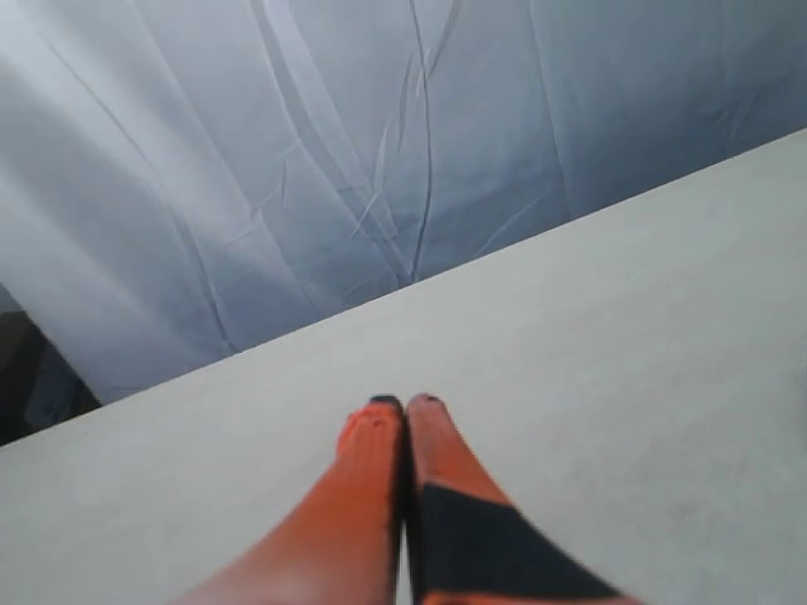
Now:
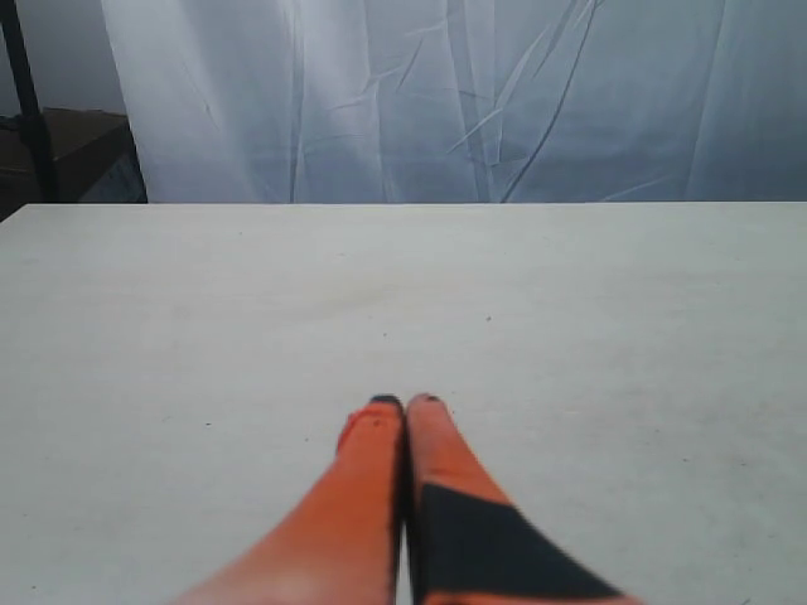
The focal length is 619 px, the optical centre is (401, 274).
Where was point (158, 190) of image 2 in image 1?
[94, 376]
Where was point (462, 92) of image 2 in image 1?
[340, 190]
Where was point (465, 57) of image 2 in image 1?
[331, 161]
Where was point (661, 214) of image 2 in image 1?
[549, 248]
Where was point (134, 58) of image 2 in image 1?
[25, 278]
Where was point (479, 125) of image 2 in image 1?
[367, 210]
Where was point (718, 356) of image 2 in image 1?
[630, 401]
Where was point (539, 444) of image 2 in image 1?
hidden
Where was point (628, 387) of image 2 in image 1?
[568, 467]
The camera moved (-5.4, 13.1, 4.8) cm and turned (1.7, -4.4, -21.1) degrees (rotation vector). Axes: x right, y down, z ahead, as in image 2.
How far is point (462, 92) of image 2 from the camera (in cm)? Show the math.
Match in image 1: (340, 190)
Lens distortion: small
With the camera's turn undone = (340, 190) rotated by (-1.7, 4.4, 21.1) degrees = (418, 201)
Disparity in y = 201 - 92 = 109 px
Pixels from centre = 201 - 274 = -73 px
Depth = (focal length * move down - pixels from centre * move ahead) / disparity = (619 * 13.1 - (-73) * 4.8) / 109 = (8108.9 - (-350.4)) / 109 = 8459.3 / 109 = 77.6 cm
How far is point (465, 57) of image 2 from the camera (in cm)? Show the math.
Match in image 1: (331, 161)
Lens distortion: small
With the camera's turn undone = (331, 161) rotated by (-1.7, 4.4, 21.1) degrees = (420, 171)
Disparity in y = 171 - 57 = 114 px
Pixels from centre = 171 - 274 = -103 px
Depth = (focal length * move down - pixels from centre * move ahead) / disparity = (619 * 13.1 - (-103) * 4.8) / 114 = (8108.9 - (-494.4)) / 114 = 8603.3 / 114 = 75.5 cm
